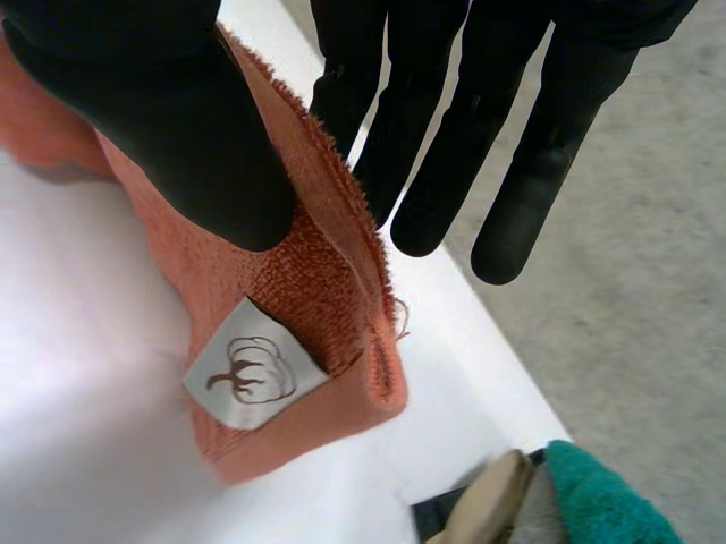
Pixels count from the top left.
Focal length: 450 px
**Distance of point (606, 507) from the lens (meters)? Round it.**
Around 0.25m.

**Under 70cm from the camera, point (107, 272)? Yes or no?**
yes

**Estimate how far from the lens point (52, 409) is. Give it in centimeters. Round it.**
23cm or so.

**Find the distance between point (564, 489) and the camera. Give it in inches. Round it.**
Roughly 12in from the viewpoint.

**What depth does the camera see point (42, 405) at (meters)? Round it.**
I'd say 0.23m.

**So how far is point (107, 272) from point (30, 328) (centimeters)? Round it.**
About 6cm, straight-line.

